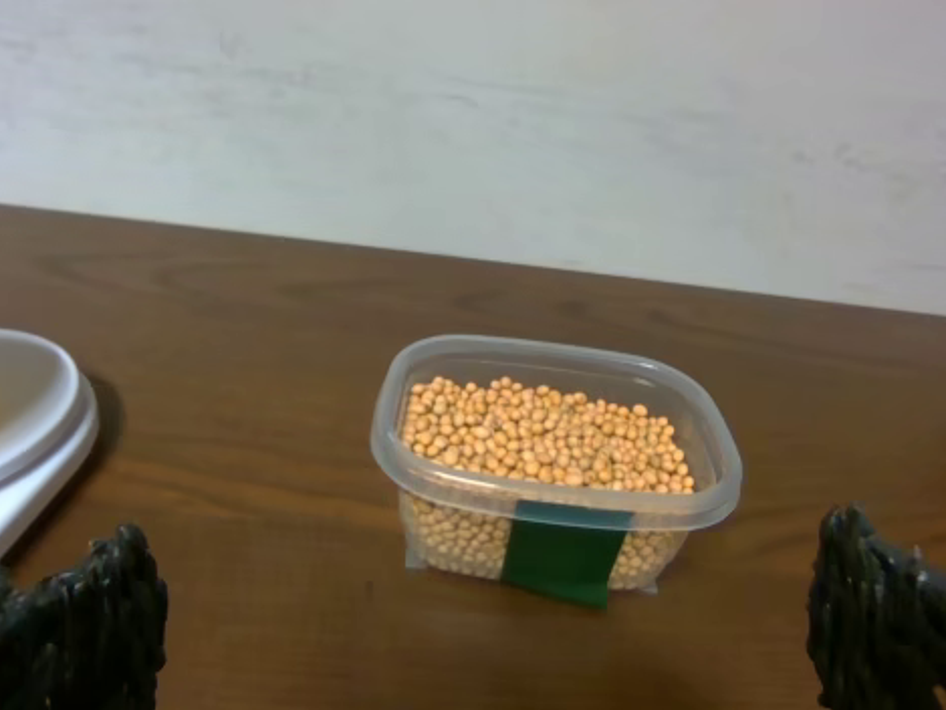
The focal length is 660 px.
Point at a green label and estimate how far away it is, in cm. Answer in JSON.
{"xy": [561, 555], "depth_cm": 27.4}
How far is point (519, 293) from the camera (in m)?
0.570
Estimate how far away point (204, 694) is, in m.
0.242
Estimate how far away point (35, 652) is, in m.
0.073
